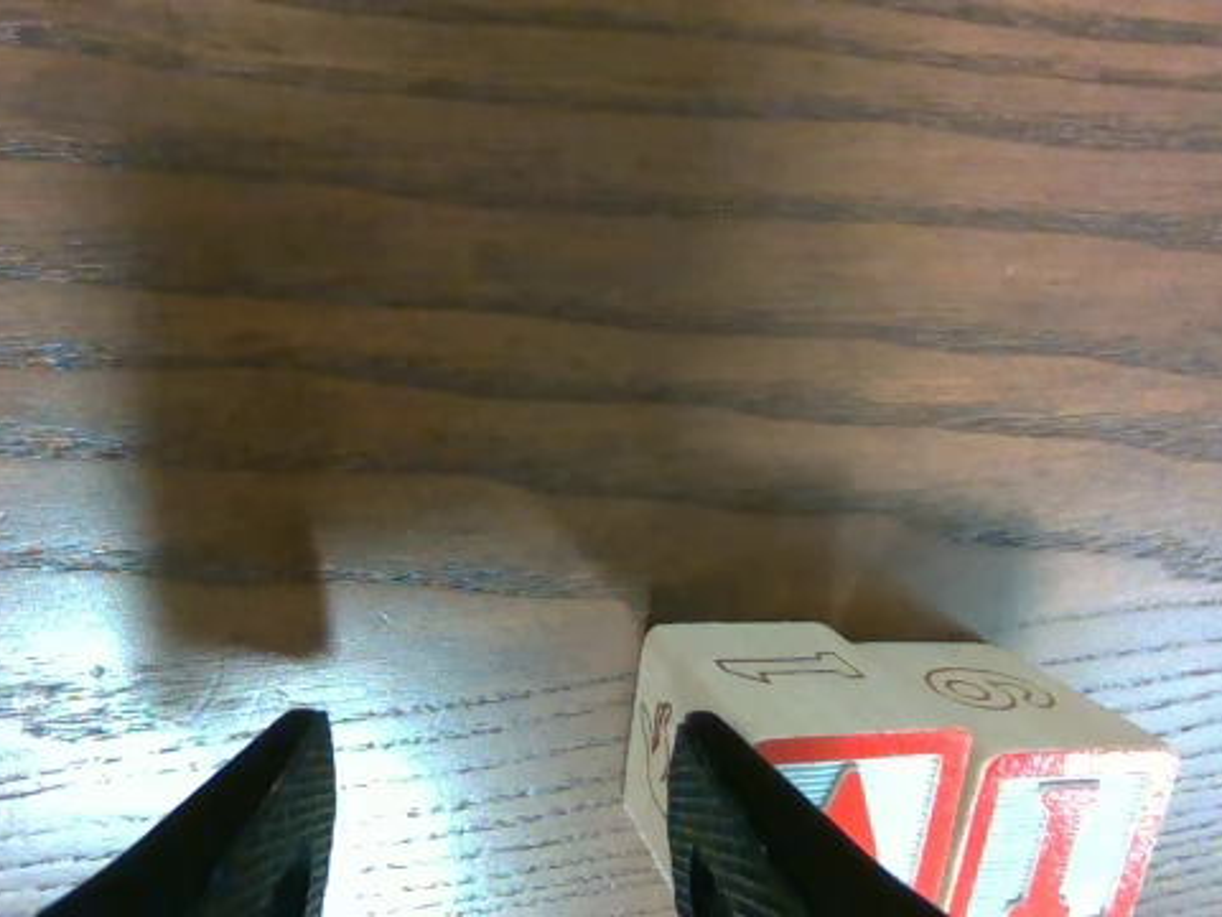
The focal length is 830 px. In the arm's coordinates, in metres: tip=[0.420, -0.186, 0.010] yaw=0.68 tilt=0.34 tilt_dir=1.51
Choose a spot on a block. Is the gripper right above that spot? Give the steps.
Block: pixel (989, 780)
Spot straight below the gripper: (455, 678)
Error right in the picture ≈ 0.059 m
Error up in the picture ≈ -0.004 m
Picture right, in the arm's axes = (cos(yaw), sin(yaw)) = (cos(0.68), sin(0.68)) = (0.778, 0.629)
Picture up, in the arm's axes = (-sin(yaw), cos(yaw)) = (-0.629, 0.778)
Move = error right × picture right + error up × picture up = 0.059 × (0.778, 0.629) + (-0.004) × (-0.629, 0.778) = (0.048, 0.034) m
Target = tip + move = (0.420, -0.186) + (0.048, 0.034) = (0.468, -0.152) m
Distance to move = √(0.048² + 0.034²) = 0.059 m
Lined up (within 0.02 m)? 0.059 ≥ 0.02, so no
